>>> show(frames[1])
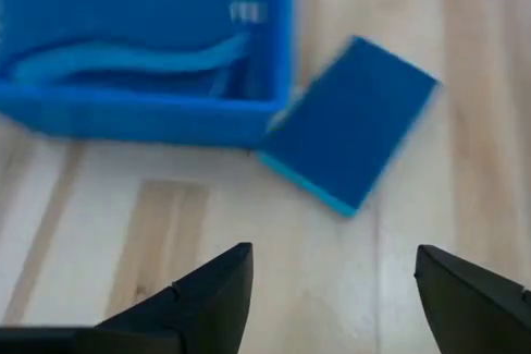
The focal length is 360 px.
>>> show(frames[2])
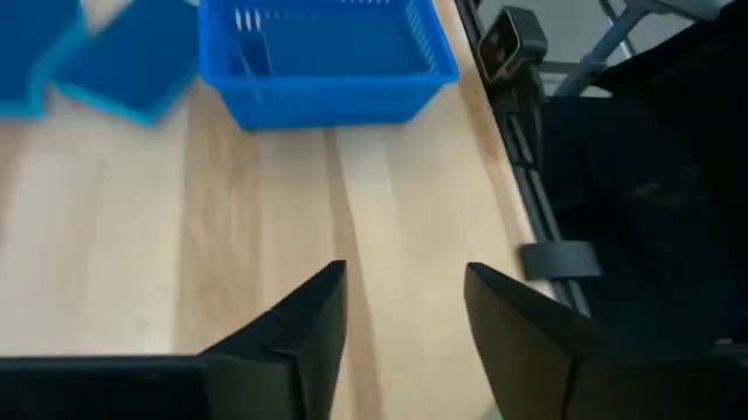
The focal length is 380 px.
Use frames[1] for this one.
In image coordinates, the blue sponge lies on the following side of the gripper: right.
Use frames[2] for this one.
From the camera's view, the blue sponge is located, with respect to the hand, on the left.
